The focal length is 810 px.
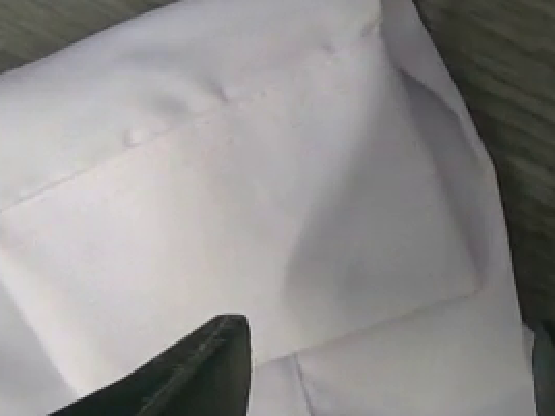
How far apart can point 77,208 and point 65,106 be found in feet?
0.071

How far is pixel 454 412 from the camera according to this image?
0.559 ft

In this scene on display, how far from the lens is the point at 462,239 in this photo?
0.166m

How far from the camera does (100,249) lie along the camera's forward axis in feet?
0.600

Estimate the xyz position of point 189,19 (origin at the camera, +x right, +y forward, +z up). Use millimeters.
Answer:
(-17, 171, 38)

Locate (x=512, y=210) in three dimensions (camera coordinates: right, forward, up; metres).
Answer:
(0.050, 0.166, 0.000)

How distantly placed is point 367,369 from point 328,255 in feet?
0.090

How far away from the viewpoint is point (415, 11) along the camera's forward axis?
0.164 m

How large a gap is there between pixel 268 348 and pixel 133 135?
0.176 ft

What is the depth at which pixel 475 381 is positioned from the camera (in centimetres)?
16.9

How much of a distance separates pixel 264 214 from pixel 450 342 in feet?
0.158

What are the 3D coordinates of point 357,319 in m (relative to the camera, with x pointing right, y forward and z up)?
(0.017, 0.174, -0.024)

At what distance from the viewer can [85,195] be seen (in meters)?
0.181

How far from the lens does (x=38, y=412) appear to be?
0.195m

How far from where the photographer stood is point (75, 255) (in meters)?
0.184

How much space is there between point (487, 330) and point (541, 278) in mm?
16

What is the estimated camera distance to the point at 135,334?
0.185 meters
